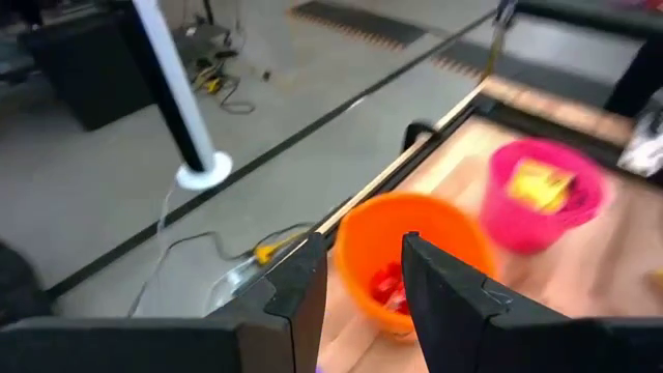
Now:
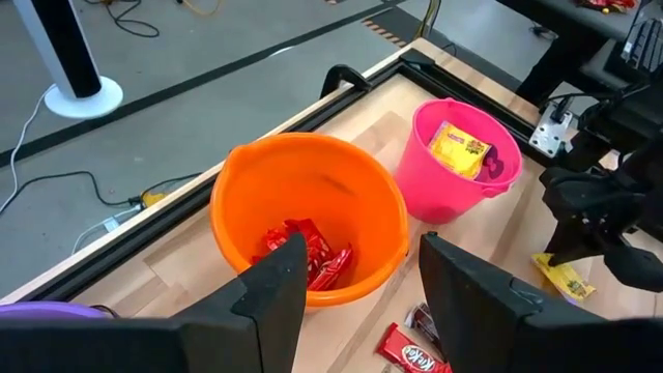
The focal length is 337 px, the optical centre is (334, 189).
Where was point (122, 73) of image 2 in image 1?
[231, 145]
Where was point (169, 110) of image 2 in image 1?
[268, 172]
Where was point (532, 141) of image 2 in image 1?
[621, 164]
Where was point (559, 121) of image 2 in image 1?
[656, 134]
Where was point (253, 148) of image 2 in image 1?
[359, 211]
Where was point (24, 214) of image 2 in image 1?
[170, 272]
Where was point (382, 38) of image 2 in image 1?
[451, 74]
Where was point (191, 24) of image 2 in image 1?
[278, 95]
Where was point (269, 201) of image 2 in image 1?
[374, 249]
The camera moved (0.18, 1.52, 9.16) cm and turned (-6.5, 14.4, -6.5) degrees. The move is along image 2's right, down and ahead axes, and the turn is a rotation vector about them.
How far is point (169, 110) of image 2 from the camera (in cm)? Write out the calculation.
Match in image 1: (268, 172)
Lens distortion: small
Without the rotation = (268, 172) rotated by (6.5, -14.4, 6.5) degrees = (177, 117)
Shift in x = 177 - 169 = 8 px, too small to triangulate
Depth ≈ 161.0 cm
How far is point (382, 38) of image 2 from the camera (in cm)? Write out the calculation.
Match in image 1: (451, 74)
Lens distortion: small
Without the rotation = (451, 74) rotated by (6.5, -14.4, 6.5) degrees = (379, 47)
Shift in y = 47 - 38 = 9 px, too small to triangulate
Depth ≈ 248.8 cm
